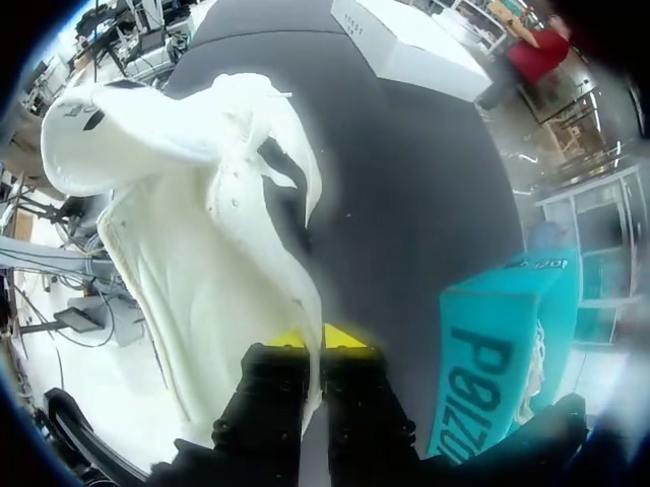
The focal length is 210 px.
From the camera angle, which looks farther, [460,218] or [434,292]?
[460,218]

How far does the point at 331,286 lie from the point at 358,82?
34.3 cm

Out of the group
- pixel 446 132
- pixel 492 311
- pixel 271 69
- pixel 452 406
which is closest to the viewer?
pixel 492 311

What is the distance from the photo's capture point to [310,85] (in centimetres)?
27.7

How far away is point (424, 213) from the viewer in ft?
0.907

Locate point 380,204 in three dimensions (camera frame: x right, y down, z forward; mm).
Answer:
(80, -54, 267)

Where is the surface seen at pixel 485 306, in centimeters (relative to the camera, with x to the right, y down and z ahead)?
(18.5, 6.7, 17.8)

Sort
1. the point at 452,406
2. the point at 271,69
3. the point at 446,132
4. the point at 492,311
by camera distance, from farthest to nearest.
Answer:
1. the point at 446,132
2. the point at 271,69
3. the point at 452,406
4. the point at 492,311

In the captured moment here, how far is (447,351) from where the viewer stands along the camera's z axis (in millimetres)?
239

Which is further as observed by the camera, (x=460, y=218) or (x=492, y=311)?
(x=460, y=218)

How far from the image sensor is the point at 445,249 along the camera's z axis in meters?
0.276

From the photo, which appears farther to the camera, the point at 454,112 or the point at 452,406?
the point at 454,112

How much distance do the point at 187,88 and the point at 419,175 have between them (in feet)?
1.377

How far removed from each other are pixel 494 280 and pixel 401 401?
216 mm

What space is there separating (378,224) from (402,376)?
21.6 centimetres

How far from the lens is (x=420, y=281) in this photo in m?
0.264

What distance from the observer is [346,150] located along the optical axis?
269 mm

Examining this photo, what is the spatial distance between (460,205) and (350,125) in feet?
0.708

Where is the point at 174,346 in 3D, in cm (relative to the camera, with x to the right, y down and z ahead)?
(-15.0, 10.4, 16.7)

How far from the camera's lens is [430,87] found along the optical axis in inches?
12.59

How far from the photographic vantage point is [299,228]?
0.811 feet

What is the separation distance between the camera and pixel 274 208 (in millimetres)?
245

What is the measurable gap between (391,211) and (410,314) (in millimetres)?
139
